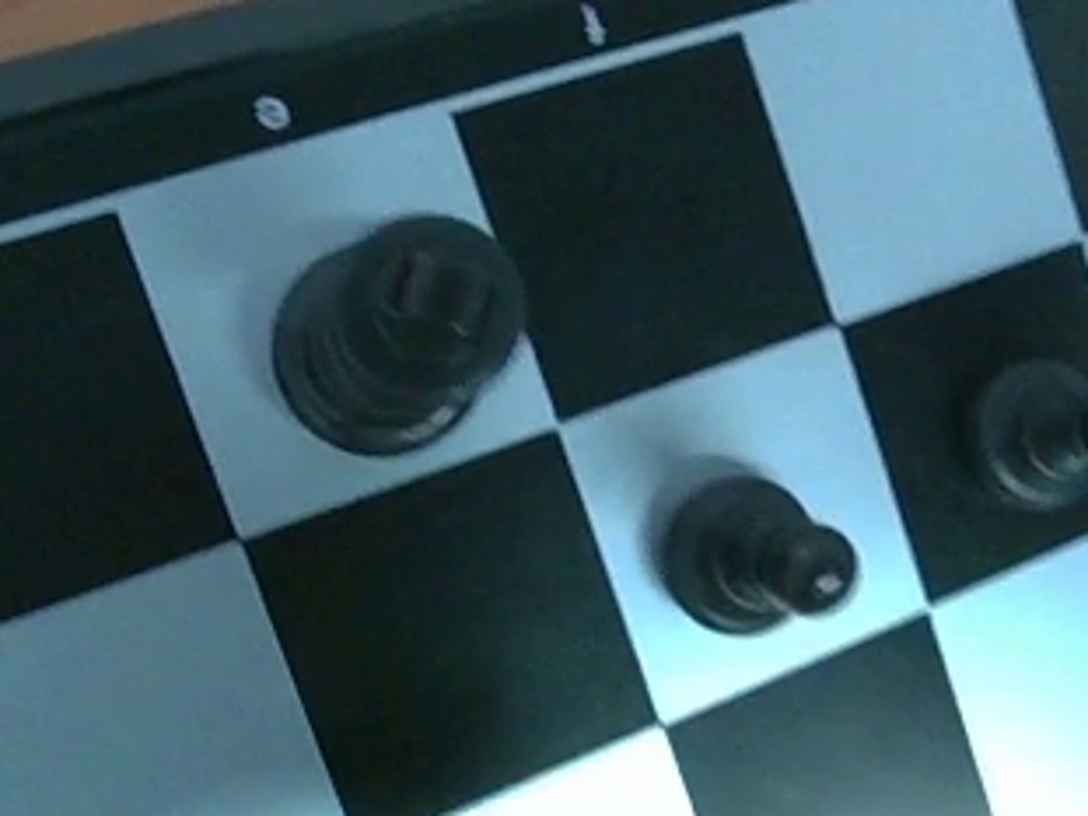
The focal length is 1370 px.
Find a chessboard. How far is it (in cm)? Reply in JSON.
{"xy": [760, 376], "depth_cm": 14.0}
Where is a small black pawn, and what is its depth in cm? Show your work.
Location: (746, 558)
Edges: (759, 478), (759, 628)
Span in the image = 628 - 478 = 150 px
Physical span ≈ 1.5 cm
Depth = focal length · physical span / span in the image = 1370 · 1.5 / 150 = 13.7 cm
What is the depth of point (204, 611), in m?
0.124
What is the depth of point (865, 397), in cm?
14.3
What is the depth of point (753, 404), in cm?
13.9
